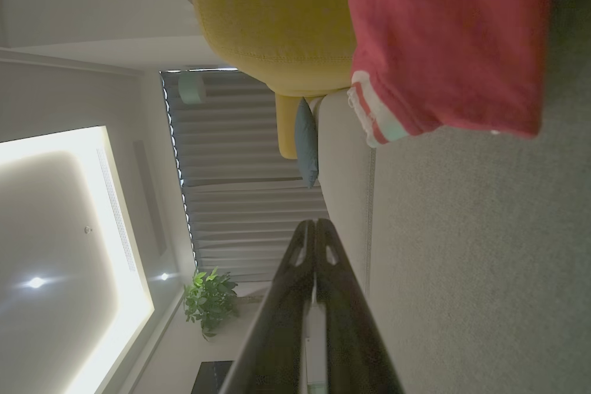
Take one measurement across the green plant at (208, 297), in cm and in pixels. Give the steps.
Physical size: about 65.0 cm
Edge pixels: (193, 279), (225, 318)
Size in the image = sqrt((225 - 193)^2 + (318 - 279)^2) = 50 px
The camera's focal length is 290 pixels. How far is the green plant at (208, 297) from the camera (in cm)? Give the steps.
Depth = focal length * physical size / size in the image = 290 * 65.0 / 50 = 377.0 cm
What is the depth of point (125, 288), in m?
3.039
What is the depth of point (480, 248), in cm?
17.9
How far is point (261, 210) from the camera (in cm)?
413.7
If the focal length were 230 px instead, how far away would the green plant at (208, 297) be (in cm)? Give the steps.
Depth = focal length * physical size / size in the image = 230 * 65.0 / 50 = 299.0 cm
